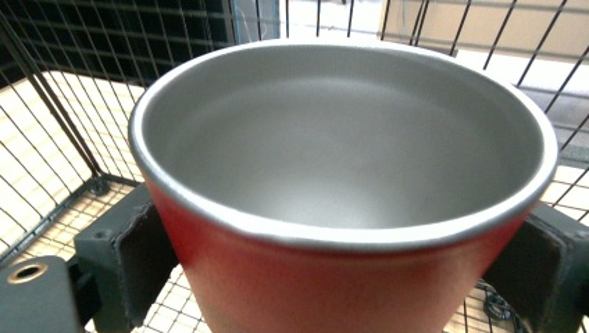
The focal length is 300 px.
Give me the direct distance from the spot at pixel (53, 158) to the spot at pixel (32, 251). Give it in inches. 4.4 inches
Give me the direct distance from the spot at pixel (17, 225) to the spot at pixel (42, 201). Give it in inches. 0.9 inches
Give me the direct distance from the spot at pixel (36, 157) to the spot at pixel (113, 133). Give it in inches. 2.7 inches
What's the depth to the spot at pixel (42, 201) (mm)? 245 millimetres
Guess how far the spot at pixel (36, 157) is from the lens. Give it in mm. 288 millimetres
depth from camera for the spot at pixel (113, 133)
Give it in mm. 308 millimetres
